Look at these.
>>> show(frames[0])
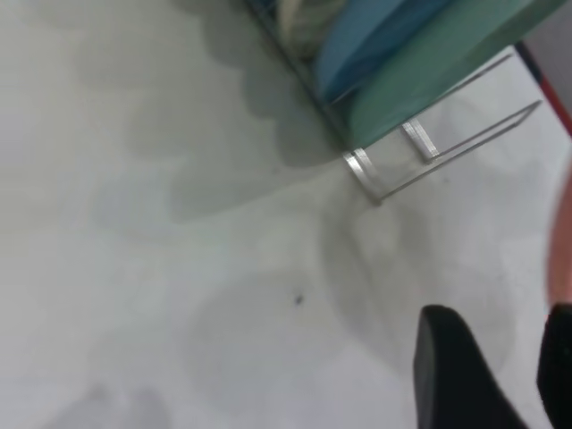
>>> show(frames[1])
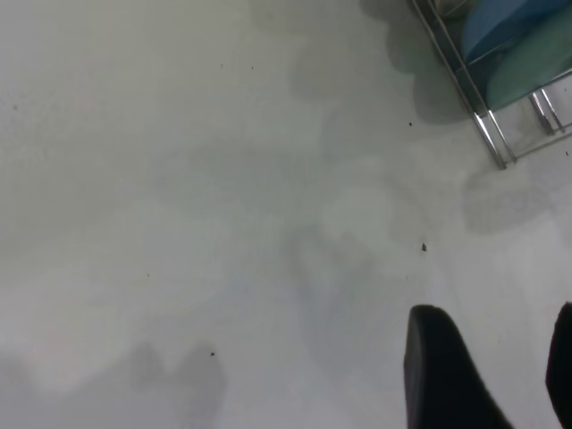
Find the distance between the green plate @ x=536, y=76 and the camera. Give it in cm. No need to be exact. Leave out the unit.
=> 31
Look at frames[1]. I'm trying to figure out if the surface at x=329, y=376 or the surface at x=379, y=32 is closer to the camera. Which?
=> surface at x=329, y=376
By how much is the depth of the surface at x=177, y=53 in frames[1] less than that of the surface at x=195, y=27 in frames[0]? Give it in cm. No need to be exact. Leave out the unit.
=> 7
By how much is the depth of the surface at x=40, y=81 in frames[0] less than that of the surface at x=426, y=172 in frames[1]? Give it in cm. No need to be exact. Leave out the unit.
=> 9
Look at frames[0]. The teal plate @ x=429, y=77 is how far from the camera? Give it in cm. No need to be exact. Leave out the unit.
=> 27
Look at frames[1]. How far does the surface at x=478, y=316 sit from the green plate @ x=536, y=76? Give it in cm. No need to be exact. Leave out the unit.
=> 14
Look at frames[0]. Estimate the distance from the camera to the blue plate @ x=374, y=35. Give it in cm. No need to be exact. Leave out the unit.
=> 26
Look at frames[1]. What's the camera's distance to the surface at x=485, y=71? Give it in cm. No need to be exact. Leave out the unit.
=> 36
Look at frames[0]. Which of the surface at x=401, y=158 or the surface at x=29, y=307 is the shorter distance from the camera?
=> surface at x=29, y=307
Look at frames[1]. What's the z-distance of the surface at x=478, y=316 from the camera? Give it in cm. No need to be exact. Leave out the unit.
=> 33
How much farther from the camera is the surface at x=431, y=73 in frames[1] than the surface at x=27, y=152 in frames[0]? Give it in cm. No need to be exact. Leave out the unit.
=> 13
